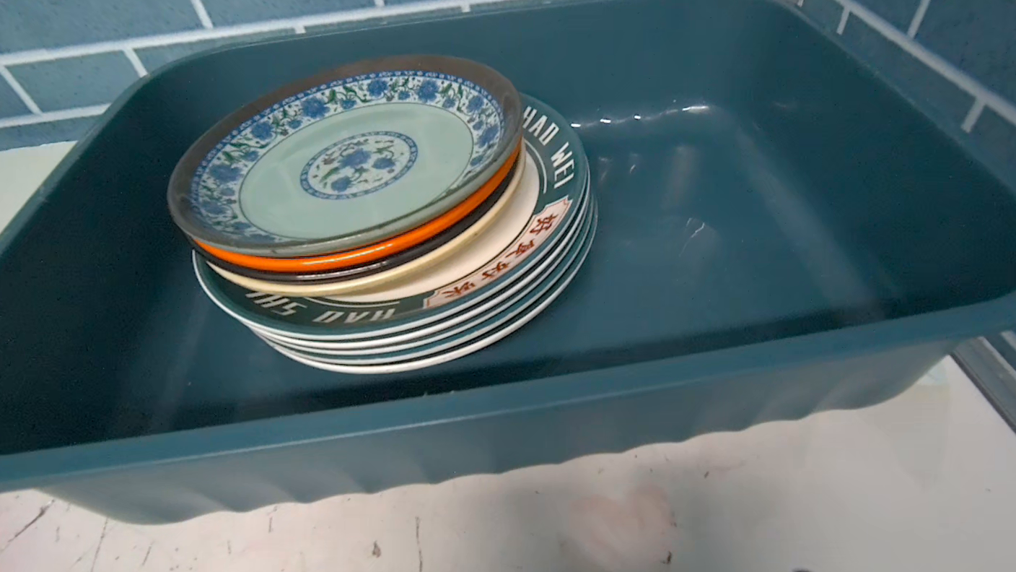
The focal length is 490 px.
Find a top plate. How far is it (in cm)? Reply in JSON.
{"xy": [336, 163], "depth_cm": 23.1}
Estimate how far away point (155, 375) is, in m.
0.21
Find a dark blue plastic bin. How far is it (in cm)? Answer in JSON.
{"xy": [812, 244], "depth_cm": 24.4}
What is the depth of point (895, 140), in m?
0.20
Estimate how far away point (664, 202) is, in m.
0.28
